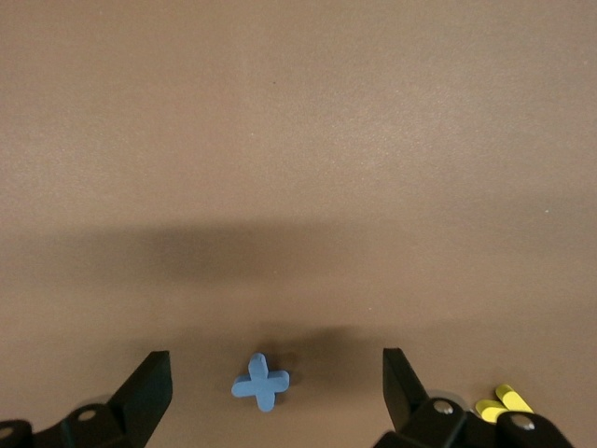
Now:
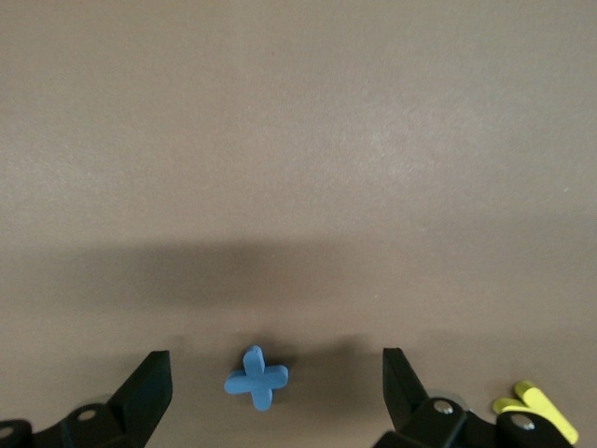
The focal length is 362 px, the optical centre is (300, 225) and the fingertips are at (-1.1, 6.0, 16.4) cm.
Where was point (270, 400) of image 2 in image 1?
[273, 402]
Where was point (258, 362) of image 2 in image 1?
[262, 368]
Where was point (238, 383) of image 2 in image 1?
[243, 387]
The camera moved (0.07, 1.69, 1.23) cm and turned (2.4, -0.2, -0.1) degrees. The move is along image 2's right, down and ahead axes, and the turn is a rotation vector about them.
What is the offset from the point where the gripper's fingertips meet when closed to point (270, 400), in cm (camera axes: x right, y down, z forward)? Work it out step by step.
Same point in image 1: (273, 402)
Lens distortion: small
Corrected for the turn = (273, 402) rotated by (-2.4, 0.2, 0.1) degrees = (273, 421)
Shift in y = 421 - 400 = 21 px
Pixels from centre = 421 - 225 = 196 px
Depth = (focal length * move down - pixels from centre * move ahead) / shift = (362 * 1.69 - 196 * 1.23) / 21 = (611.78 - 241.08) / 21 = 370.7 / 21 = 17.7 cm
Right of the camera = (x - centre x) * depth / focal length = (270 - 300) * 17.7 / 362 = -1.5 cm
Down from the camera = (y - centre y) * depth / focal length = (400 - 225) * 17.7 / 362 = 8.6 cm
Offset = (right, down, depth) - fingertips = (-1.5, 8.6, 17.7) - (-1.1, 6.0, 16.4) = (-0.4, 2.6, 1.3) cm
Is that point where the fingertips would close? no
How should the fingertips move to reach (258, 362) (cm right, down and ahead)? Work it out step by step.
Same point in image 1: (262, 368)
Lens distortion: small
Corrected for the turn = (262, 368) rotated by (-2.4, 0.2, 0.1) degrees = (262, 386)
Shift in y = 386 - 362 = 24 px
Pixels from centre = 386 - 225 = 161 px
Depth = (focal length * move down - pixels from centre * move ahead) / shift = (362 * 1.69 - 161 * 1.23) / 24 = (611.78 - 198.03) / 24 = 413.75 / 24 = 17.2 cm
Right of the camera = (x - centre x) * depth / focal length = (258 - 300) * 17.2 / 362 = -2.0 cm
Down from the camera = (y - centre y) * depth / focal length = (362 - 225) * 17.2 / 362 = 6.5 cm
Offset = (right, down, depth) - fingertips = (-2.0, 6.5, 17.2) - (-1.1, 6.0, 16.4) = (-0.9, 0.5, 0.8) cm
Is that point where the fingertips would close? maybe
